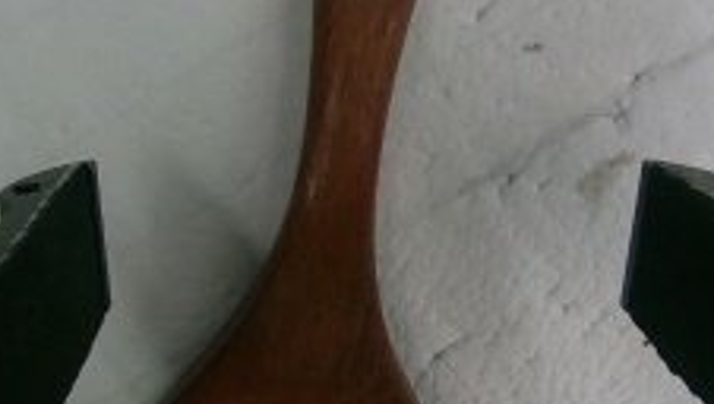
Q: Say whether pixel column 200, row 71 is located less than 4.8 centimetres from the camera that shot this. Return JSON.
A: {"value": false}
Q: In this picture, how far from the camera is pixel column 143, row 181 (centimeters)? A rough figure will do. Return JSON.
A: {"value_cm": 11}
Q: From pixel column 649, row 130, how far is pixel column 649, row 326 (centimeters)? A rough figure will do. Return JSON.
A: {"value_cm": 4}
Q: Which is the far one, pixel column 649, row 326 or pixel column 437, row 209? Return JSON.
A: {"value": "pixel column 437, row 209"}
Q: What's the distance from my viewpoint to pixel column 279, row 39 (centimeters)? A rough figure will do. Return JSON.
A: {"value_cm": 11}
Q: distance camera pixel column 649, row 130
Give it in centimeters. A rough figure will do. Return JSON.
A: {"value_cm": 12}
Q: So how far away from us is pixel column 617, row 317 in this picture (centimeters)? A rough figure will do. Return JSON.
A: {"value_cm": 12}
